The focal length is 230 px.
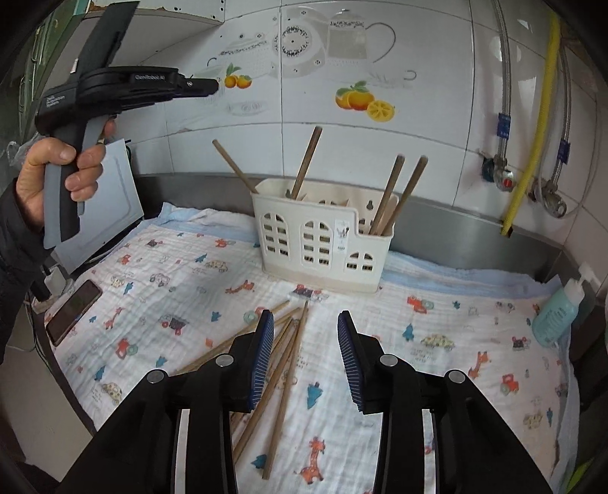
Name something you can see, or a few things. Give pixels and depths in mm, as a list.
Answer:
- cloth-covered desk [437,365]: 242 mm
- cream utensil holder [323,243]: 308 mm

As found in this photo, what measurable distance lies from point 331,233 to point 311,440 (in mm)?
243

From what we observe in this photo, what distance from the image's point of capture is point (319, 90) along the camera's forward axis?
0.322m

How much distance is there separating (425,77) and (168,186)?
2.087 feet

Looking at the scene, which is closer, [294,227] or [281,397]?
[281,397]

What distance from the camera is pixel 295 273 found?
36.0 cm

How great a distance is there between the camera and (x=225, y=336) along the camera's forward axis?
28.8 cm

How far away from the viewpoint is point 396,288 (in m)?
0.353

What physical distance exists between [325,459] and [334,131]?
463mm

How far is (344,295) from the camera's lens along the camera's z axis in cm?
34.5

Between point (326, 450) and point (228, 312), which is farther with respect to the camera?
point (228, 312)

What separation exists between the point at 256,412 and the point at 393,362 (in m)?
0.198

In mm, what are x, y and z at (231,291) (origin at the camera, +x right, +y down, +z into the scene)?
(-112, 52, 353)

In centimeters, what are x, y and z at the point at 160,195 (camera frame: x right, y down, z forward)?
(-41.4, -18.2, 57.2)

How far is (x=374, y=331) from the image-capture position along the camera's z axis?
0.962 feet

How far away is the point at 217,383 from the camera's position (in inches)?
2.46

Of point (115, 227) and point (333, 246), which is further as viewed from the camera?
point (115, 227)

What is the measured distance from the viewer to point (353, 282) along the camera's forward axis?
33.7 cm
